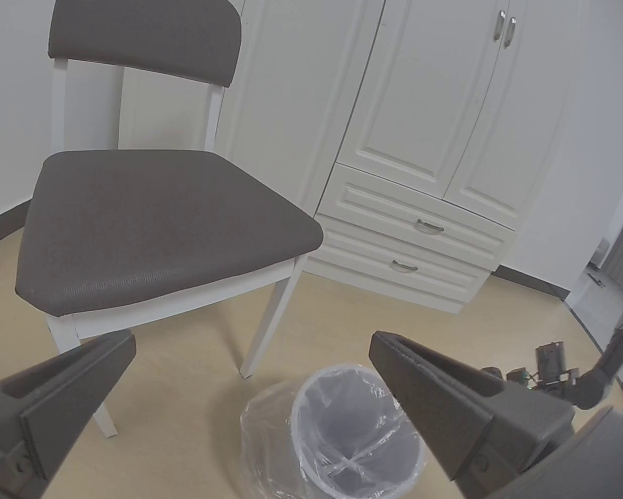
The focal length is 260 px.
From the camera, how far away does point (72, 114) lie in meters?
0.61

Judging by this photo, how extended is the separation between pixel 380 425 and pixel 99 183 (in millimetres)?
589

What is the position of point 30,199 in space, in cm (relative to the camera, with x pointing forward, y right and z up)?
(55.8, -96.1, 13.8)

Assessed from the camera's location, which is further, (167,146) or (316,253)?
(316,253)

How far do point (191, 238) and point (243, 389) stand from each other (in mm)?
465

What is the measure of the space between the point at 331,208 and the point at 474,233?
552mm

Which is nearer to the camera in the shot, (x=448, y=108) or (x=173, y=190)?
(x=173, y=190)

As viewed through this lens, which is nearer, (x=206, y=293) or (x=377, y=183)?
(x=206, y=293)

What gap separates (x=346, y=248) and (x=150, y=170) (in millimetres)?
751

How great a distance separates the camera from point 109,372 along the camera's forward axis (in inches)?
2.78

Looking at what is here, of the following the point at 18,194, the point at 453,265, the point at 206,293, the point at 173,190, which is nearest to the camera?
the point at 206,293

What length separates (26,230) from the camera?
165 millimetres

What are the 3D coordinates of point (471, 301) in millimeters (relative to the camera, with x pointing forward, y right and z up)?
(1334, 855, -293)

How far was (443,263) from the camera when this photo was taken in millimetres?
1008

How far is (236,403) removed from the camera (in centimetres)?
53.9

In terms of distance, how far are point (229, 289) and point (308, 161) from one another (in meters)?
0.59

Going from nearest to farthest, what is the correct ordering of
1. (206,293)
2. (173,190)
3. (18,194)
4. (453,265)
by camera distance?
(206,293) < (173,190) < (18,194) < (453,265)

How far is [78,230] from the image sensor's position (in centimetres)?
19.5

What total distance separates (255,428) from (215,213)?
331mm

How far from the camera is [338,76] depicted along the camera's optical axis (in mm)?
665

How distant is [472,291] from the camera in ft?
3.56

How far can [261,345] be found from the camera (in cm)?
52.8

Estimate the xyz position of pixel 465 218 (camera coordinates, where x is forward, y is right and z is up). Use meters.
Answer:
(0.900, 0.560, 0.094)
